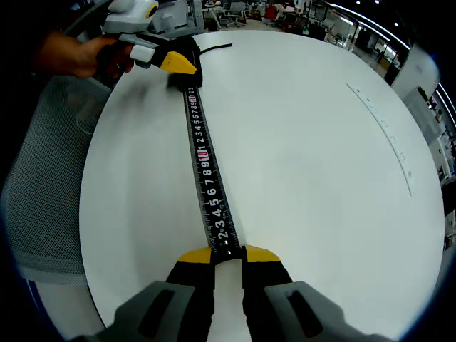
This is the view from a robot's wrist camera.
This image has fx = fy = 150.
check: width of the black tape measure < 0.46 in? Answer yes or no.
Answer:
No.
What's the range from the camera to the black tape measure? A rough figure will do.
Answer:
4 in.
